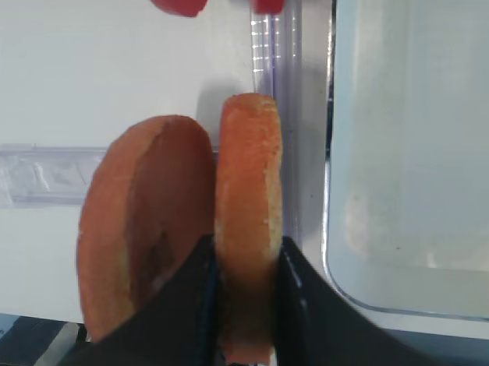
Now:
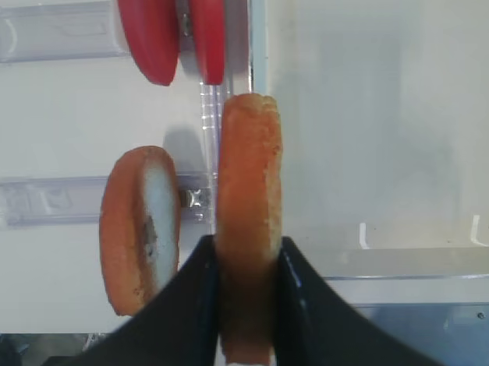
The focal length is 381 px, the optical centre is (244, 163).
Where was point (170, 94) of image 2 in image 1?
[209, 31]
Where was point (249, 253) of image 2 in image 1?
moved
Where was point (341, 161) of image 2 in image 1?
[470, 141]
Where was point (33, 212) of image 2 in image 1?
[41, 189]
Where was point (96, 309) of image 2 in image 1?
hidden
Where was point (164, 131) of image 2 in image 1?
[199, 89]
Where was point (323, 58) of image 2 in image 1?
out of view
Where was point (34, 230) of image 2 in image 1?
[44, 209]
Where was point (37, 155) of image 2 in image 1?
[38, 117]
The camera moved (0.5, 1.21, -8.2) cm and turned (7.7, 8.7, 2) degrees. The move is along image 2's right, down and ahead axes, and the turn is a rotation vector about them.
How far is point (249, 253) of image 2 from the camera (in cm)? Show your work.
Same point in image 1: it moved, so can't triangulate
Depth ≈ 9.6 cm
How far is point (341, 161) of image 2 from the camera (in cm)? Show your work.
Same point in image 1: (470, 141)
Lens distortion: small
With the camera's turn undone = (470, 141) rotated by (-7.7, -8.7, -2) degrees = (398, 186)
Parallax in x = 398 − 341 = 57 px
Pixels from centre = 398 − 244 = 154 px
Depth = (focal length × move right − pixels from centre × move ahead) ÷ parallax = (381 × 0.5 − 154 × (-8.2)) ÷ 57 = (190.5 − (-1262.8)) ÷ 57 = 1453.3 ÷ 57 = 25.5 cm
